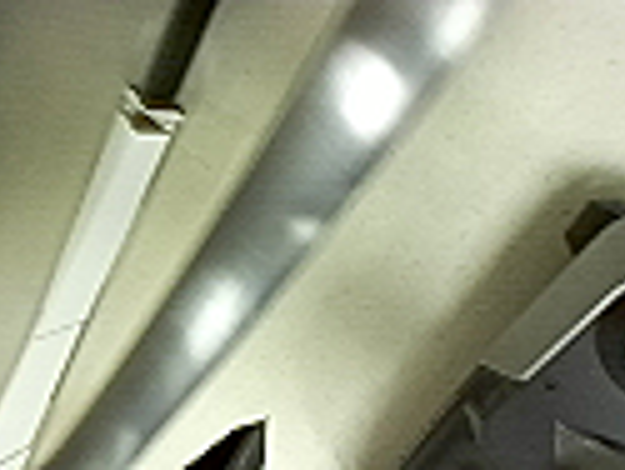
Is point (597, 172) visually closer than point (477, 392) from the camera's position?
No

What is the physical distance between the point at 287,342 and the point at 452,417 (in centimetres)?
43.9

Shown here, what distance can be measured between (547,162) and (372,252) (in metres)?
0.277

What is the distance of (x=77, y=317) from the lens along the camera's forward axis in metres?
1.000

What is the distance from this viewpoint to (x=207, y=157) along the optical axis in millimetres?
769

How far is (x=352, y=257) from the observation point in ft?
2.368

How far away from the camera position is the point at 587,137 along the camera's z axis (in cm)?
53.2

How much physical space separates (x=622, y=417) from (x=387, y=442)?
531mm

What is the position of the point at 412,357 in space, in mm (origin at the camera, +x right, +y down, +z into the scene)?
(163, 199, 723)

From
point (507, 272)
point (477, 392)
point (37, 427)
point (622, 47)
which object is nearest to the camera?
point (477, 392)

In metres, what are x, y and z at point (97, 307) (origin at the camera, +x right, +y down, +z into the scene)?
(-0.440, 0.150, 0.966)

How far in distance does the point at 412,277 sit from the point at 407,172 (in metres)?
0.159

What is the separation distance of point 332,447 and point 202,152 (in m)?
0.595

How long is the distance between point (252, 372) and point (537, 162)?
2.121ft

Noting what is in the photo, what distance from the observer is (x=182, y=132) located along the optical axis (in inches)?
31.17

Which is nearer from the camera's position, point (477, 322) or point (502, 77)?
point (502, 77)

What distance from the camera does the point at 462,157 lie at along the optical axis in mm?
600

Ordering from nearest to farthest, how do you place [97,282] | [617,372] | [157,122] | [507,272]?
1. [617,372]
2. [507,272]
3. [157,122]
4. [97,282]

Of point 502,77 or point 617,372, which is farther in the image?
point 502,77

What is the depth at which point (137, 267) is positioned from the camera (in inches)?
31.66

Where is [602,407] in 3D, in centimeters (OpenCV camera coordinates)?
(22.3, 13.3, 33.3)

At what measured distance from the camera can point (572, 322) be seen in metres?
0.330

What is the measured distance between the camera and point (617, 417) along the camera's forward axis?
0.329 m
